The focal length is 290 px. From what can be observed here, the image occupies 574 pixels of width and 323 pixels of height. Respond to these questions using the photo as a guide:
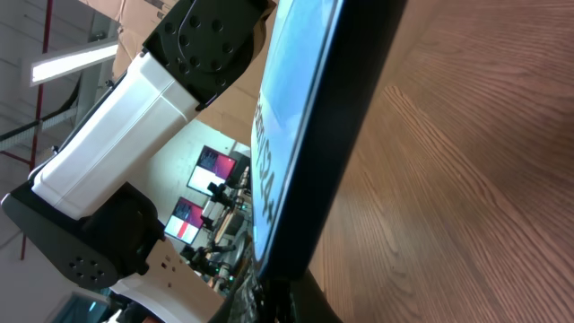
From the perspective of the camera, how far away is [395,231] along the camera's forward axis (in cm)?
45.7

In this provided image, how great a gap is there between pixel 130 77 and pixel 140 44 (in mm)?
692

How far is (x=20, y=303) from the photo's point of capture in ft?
12.44

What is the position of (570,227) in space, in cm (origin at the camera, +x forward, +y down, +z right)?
(24.8, 5.8, 24.6)

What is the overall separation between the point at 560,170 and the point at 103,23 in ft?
14.95

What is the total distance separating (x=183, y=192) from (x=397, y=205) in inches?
140.56

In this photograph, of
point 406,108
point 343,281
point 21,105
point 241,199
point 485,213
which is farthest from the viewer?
point 21,105

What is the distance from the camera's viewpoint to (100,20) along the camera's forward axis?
358.7 centimetres

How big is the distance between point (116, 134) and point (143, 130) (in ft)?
0.08

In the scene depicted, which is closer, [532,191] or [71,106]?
[532,191]

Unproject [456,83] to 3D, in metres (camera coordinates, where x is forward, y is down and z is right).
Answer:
(0.488, -0.129, 0.292)

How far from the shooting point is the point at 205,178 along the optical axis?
3.55 metres

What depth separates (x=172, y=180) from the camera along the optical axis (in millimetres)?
3708

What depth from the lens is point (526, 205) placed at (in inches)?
11.38

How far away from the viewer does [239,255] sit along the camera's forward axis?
2.36 m

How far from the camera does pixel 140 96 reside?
0.22 m

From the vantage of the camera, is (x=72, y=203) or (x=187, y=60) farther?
(x=72, y=203)

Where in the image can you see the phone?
(313, 117)
